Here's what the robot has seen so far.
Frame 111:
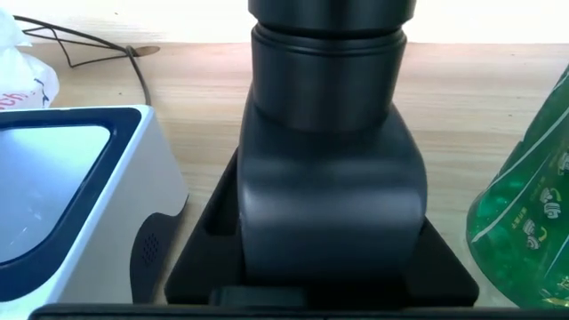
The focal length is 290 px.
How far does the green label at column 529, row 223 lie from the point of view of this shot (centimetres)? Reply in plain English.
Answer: The green label at column 529, row 223 has a depth from the camera of 10.4 centimetres.
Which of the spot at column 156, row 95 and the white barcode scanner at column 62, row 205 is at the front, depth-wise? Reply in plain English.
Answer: Out of the spot at column 156, row 95 and the white barcode scanner at column 62, row 205, closest to the camera is the white barcode scanner at column 62, row 205.
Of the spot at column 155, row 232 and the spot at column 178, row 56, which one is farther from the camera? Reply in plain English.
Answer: Of the spot at column 178, row 56 and the spot at column 155, row 232, the camera is farther from the spot at column 178, row 56.
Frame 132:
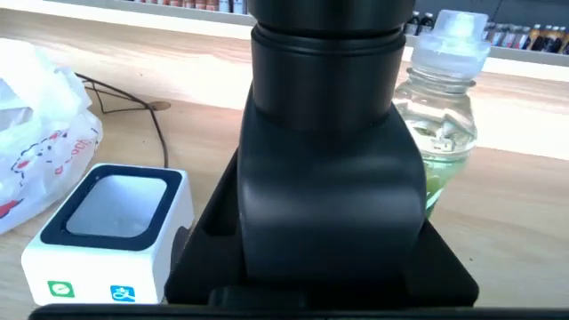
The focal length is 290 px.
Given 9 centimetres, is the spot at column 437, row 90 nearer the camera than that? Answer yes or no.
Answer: no
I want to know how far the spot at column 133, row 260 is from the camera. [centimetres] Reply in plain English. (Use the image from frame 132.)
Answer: The spot at column 133, row 260 lies at roughly 21.2 centimetres from the camera.
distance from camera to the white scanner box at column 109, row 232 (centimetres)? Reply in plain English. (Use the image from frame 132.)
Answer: The distance from the camera to the white scanner box at column 109, row 232 is 23.0 centimetres.
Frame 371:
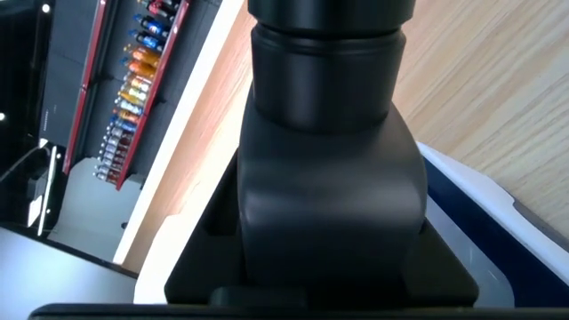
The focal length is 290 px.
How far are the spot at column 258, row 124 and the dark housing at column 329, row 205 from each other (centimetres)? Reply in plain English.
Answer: The 3D distance between the spot at column 258, row 124 and the dark housing at column 329, row 205 comes to 2.4 centimetres.
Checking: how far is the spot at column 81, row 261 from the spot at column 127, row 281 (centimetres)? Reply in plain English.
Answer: The vector from the spot at column 81, row 261 to the spot at column 127, row 281 has a length of 9.5 centimetres.
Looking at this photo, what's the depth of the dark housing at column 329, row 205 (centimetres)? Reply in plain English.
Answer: The dark housing at column 329, row 205 lies at roughly 5.8 centimetres from the camera.
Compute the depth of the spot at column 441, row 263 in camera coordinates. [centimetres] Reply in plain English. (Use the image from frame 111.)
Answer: The camera sees the spot at column 441, row 263 at a depth of 7.1 centimetres.
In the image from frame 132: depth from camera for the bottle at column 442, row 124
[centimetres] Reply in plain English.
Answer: In camera coordinates, the bottle at column 442, row 124 has a depth of 18.0 centimetres.
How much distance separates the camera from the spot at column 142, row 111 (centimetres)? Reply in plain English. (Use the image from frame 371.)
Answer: Along the camera's viewing axis, the spot at column 142, row 111 is 197.1 centimetres out.
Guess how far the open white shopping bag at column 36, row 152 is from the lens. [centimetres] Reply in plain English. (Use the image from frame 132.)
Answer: The z-distance from the camera to the open white shopping bag at column 36, row 152 is 31.6 centimetres.
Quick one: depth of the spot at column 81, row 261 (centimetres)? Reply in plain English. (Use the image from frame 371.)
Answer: The camera depth at the spot at column 81, row 261 is 56.4 centimetres.
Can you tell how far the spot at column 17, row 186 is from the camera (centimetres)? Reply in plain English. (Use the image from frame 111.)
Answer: The spot at column 17, row 186 appears at a camera distance of 12.1 centimetres.
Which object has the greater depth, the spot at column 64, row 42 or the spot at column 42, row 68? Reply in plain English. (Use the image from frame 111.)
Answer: Between the spot at column 64, row 42 and the spot at column 42, row 68, the object deeper in the scene is the spot at column 64, row 42.
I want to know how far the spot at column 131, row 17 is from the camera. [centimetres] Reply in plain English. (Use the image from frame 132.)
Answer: The spot at column 131, row 17 appears at a camera distance of 41.9 centimetres.
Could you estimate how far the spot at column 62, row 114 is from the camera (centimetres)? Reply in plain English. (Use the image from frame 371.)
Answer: Along the camera's viewing axis, the spot at column 62, row 114 is 217.1 centimetres out.
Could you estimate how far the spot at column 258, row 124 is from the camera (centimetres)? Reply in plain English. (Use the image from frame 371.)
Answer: Relative to the camera, the spot at column 258, row 124 sits at a depth of 6.8 centimetres.
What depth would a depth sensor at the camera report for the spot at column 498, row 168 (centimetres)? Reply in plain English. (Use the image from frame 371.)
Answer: The spot at column 498, row 168 appears at a camera distance of 18.3 centimetres.
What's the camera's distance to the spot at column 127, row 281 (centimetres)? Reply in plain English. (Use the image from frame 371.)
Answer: Measured from the camera, the spot at column 127, row 281 is 57.7 centimetres away.
